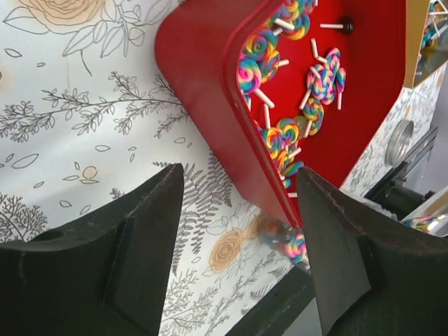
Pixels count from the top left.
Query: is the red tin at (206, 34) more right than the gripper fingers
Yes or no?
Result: No
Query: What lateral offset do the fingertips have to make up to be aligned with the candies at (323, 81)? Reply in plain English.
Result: Measured sideways from the fingers, the position of the candies at (323, 81) is 2.8 in right.
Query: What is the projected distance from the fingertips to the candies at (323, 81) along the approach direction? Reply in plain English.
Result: Along where the gripper points, the separation between its tips and the candies at (323, 81) is 5.6 in.
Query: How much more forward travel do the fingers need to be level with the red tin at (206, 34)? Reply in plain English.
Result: Depth-wise, along the approach, the red tin at (206, 34) lies in front of the fingers by 2.1 in.
